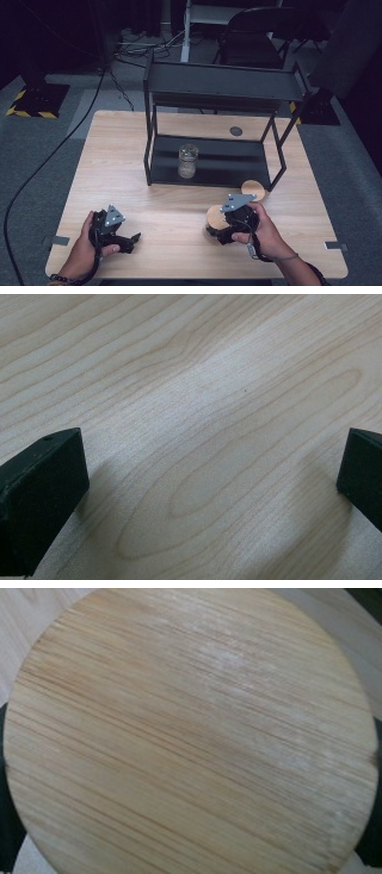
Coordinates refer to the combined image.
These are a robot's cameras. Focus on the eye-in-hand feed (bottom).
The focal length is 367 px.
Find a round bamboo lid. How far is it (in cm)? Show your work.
Position in the image: (191, 729)
Edges: (6, 729), (374, 729)
Size in the image = 374 - 6 = 368 px
True size ≈ 6.1 cm
Distance = focal length · true size / size in the image = 367 · 6.1 / 368 = 6.1 cm
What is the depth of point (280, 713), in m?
0.061
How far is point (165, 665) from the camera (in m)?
0.063
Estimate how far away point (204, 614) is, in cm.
6.6
